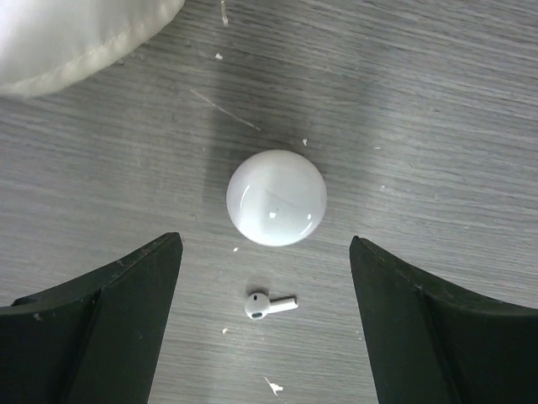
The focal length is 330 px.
measured fingertip distance to the white disc (centimetres): 2.4
measured fingertip distance to the white earbud located at 258,306 (centimetres): 6.2
